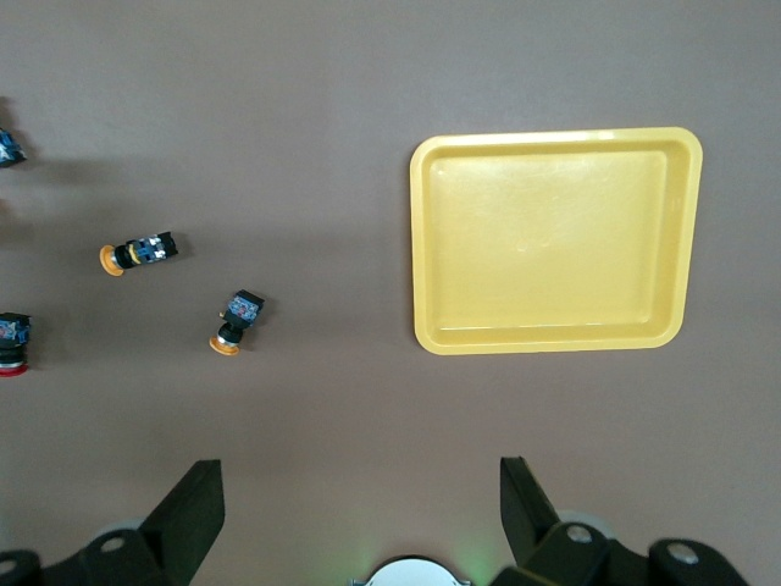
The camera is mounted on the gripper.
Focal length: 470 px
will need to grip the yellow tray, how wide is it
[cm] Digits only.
33.9
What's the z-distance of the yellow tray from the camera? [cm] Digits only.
58.9
